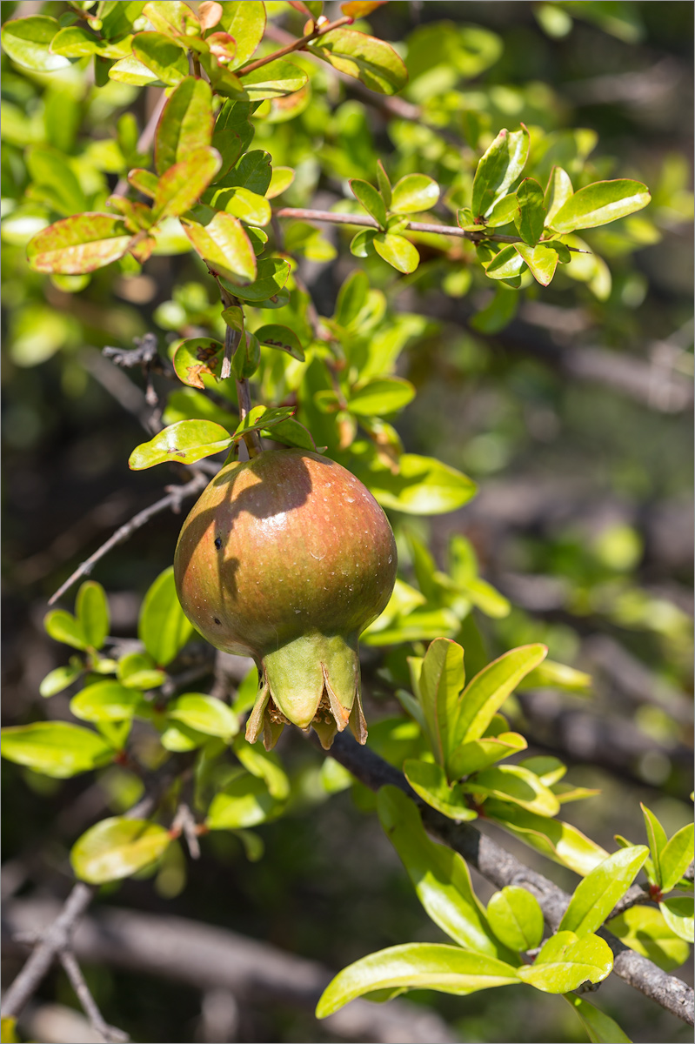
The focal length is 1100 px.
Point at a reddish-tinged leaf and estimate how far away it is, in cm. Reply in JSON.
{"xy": [78, 244], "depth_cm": 30.2}
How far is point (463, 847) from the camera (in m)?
0.379
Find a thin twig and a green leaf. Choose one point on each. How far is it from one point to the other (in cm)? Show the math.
Thin twig: pixel (134, 526), depth: about 37.2 cm
Green leaf: pixel (414, 974), depth: about 34.9 cm
Difference in the image plane: about 16.9 cm
Depth difference = 37.2 - 34.9 = 2.3 cm
Distance = sqrt(difference in the image plane^2 + depth difference^2) = sqrt(16.9^2 + 2.3^2) = 17.1 cm
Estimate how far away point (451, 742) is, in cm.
38.3
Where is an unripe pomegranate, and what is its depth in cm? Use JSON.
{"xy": [289, 583], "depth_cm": 30.6}
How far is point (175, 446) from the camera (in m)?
0.316
